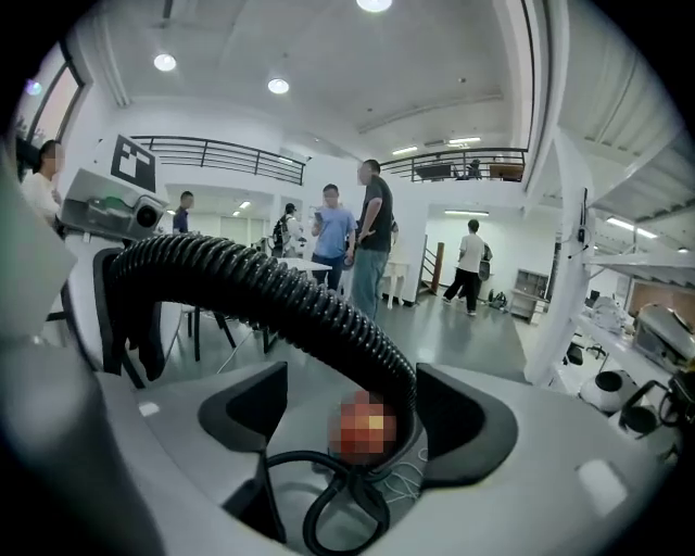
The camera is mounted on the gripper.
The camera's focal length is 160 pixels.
| Distance (the spot at (443, 329), the spot at (463, 364)) (meters) | 0.77 |
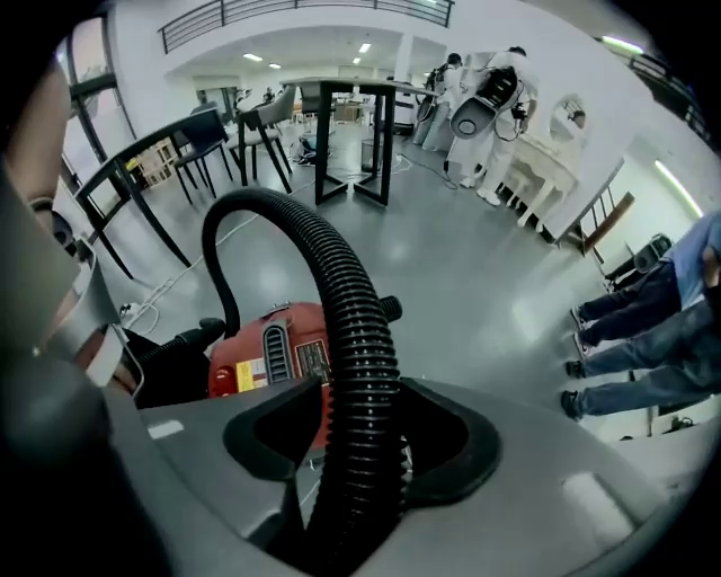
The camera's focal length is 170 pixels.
| Distance (the spot at (215, 379), the spot at (398, 264)) (meters) | 0.85 |
